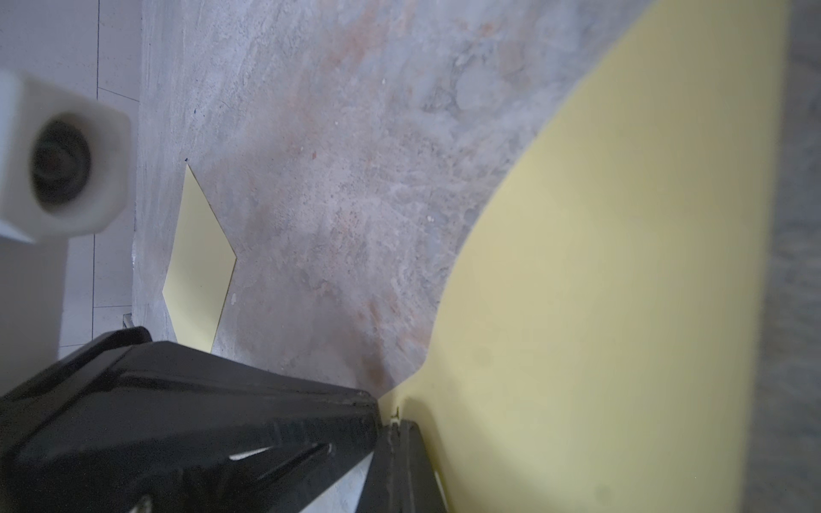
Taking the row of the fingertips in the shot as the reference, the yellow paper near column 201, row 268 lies above it.
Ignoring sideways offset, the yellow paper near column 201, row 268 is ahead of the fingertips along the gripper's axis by 0.16 m.
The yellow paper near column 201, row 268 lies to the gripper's left.
